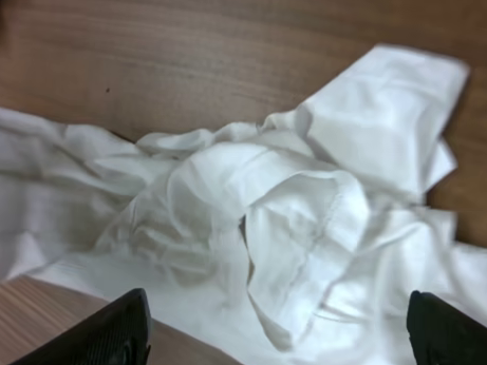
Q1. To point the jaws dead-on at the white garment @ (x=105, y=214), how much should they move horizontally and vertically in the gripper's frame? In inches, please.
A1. left 5.0 inches; down 1.9 inches

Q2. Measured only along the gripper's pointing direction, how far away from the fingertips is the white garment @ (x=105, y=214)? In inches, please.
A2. 5.3 inches

